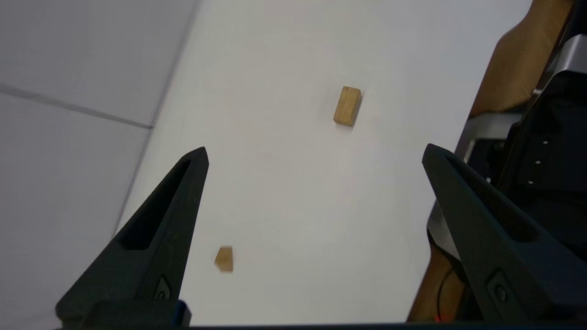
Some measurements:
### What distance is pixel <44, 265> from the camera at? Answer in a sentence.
In this image, the depth of pixel <44, 265> is roughly 52.8 cm.

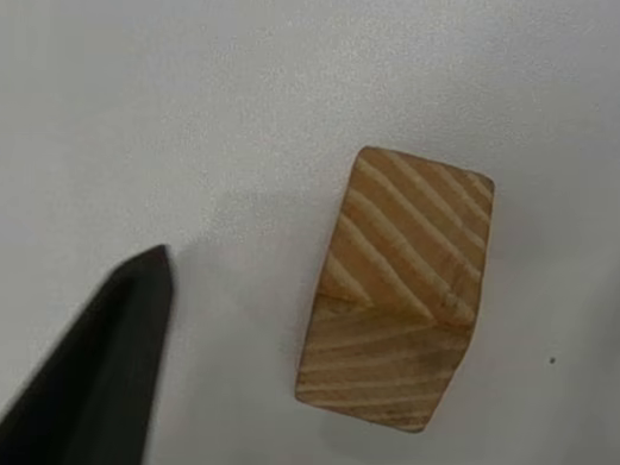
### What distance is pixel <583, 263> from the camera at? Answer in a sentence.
In this image, the depth of pixel <583, 263> is roughly 13.4 cm.

